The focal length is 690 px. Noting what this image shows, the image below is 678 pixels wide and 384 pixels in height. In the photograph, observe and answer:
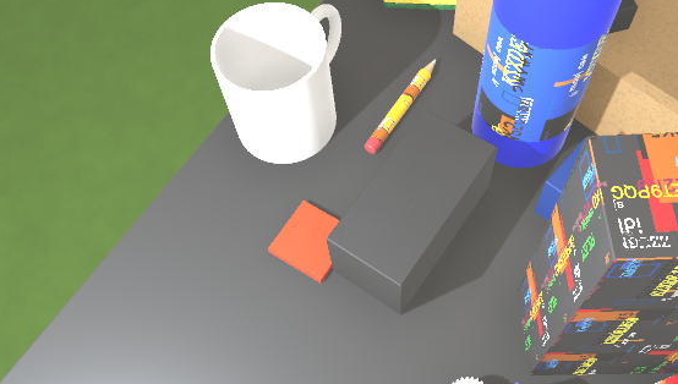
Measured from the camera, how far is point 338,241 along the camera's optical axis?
1.558 feet

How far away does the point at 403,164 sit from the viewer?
0.498 m

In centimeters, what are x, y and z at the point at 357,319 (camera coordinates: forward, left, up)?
(51.3, -1.4, -9.4)

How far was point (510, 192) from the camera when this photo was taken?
1.809 ft

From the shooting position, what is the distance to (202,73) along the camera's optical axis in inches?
61.94

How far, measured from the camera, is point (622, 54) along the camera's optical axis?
60.0 centimetres

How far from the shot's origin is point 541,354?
44.4cm

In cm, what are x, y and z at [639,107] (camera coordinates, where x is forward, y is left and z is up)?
(51.0, -22.0, 6.2)

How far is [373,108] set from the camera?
1.959 ft

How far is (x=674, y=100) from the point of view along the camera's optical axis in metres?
0.492

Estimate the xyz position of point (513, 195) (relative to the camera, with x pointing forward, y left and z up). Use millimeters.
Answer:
(550, -137, -2)

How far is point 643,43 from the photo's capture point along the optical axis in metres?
0.604
